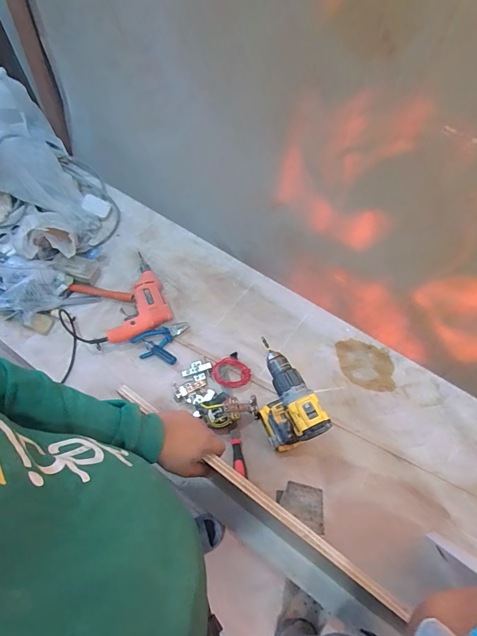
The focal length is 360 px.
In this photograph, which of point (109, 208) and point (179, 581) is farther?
point (109, 208)

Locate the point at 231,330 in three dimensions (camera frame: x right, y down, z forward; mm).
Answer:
(-23, 43, 985)

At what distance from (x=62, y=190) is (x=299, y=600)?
4.792ft

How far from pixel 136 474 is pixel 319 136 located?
0.800 metres

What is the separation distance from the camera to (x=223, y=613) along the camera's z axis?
1.004 m

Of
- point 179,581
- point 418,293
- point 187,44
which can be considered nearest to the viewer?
point 179,581

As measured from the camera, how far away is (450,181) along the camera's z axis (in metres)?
0.722

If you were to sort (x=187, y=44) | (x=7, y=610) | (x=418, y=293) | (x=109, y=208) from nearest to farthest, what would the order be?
(x=7, y=610), (x=418, y=293), (x=187, y=44), (x=109, y=208)

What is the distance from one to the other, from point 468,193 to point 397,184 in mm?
125

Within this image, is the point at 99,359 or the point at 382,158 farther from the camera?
the point at 99,359

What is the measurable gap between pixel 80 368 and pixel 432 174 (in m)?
0.889

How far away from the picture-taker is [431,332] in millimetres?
982

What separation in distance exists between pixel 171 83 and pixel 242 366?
885mm

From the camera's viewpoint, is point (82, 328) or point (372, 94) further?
point (82, 328)

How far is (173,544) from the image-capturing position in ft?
0.983

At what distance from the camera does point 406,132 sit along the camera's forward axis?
70.9 centimetres

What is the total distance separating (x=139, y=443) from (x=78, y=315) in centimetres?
65.2

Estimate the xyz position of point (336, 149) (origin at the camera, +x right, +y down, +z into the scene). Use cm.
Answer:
(19.7, -34.2, 82.9)

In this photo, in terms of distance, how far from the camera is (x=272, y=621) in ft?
3.327

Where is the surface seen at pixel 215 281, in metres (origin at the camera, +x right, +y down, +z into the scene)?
(-0.073, -0.096, 1.065)

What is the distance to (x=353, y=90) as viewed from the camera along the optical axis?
0.742 metres

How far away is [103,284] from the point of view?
1.056 m

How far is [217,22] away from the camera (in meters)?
0.991
